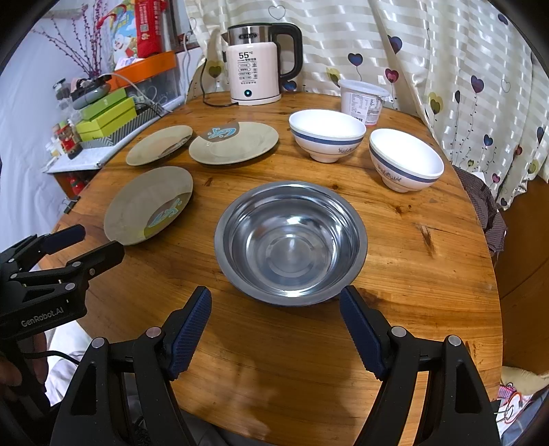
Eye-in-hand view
The vector from pixel (210, 75) to the steel bowl at (292, 243) has a length of 75 centimeters.
The estimated depth of the white tub at (363, 101) from the camera is 34 centimeters.
The nearer to the camera, of pixel (355, 255) and the steel bowl at (292, 243), is pixel (355, 255).
The range from the camera to pixel (452, 189) is 26 centimeters.
Taking depth into account, pixel (446, 259) and the white tub at (363, 101) are 34 centimeters apart.
Along the camera's viewing axis, pixel (311, 314) is 17 centimeters out.
Along the optical axis, pixel (210, 75) is offset behind pixel (146, 209) by 34 centimeters.
Pixel (132, 133) sits 48 centimeters from the camera.
